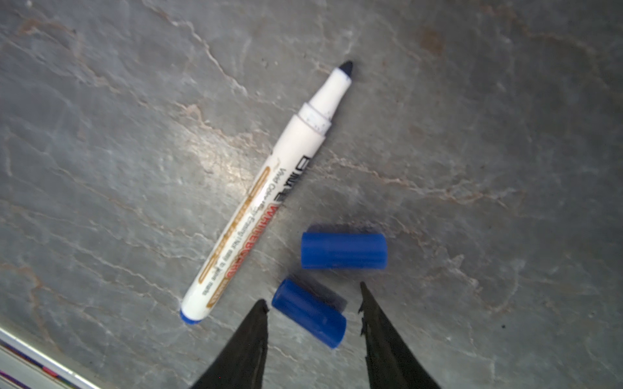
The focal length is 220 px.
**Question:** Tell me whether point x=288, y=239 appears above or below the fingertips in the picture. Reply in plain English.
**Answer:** In the picture, point x=288, y=239 is above the fingertips.

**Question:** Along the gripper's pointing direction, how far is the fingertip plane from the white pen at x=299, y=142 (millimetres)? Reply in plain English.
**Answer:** The approach-axis offset between the TCP and the white pen at x=299, y=142 is 11 millimetres.

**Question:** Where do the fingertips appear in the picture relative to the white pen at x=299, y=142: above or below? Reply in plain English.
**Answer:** In the picture, the fingertips are below the white pen at x=299, y=142.

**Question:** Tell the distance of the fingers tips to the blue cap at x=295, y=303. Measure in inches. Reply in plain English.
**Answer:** The distance from the fingertips to the blue cap at x=295, y=303 is 0.3 inches.

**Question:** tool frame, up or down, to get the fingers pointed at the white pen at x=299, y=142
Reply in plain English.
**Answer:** To aim directly at the white pen at x=299, y=142, the end effector must shift, in its own frame, up.

